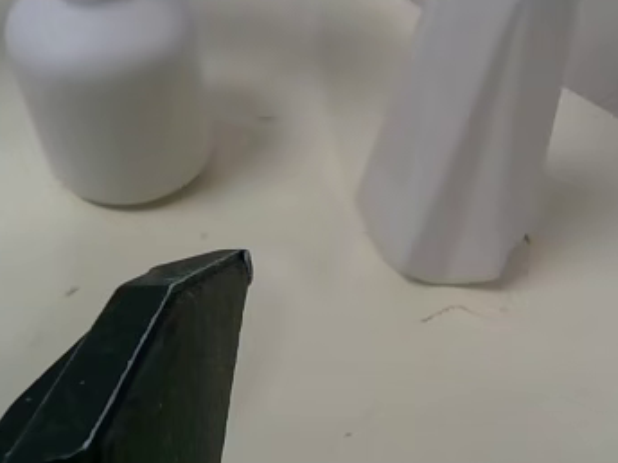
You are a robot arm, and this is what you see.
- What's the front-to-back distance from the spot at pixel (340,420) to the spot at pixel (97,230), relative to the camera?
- 4.8 centimetres
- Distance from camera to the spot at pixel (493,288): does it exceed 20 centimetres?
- yep
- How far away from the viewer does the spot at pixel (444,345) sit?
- 28.5 centimetres
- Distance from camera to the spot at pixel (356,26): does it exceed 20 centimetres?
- yep
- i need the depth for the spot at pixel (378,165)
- 28.9 centimetres
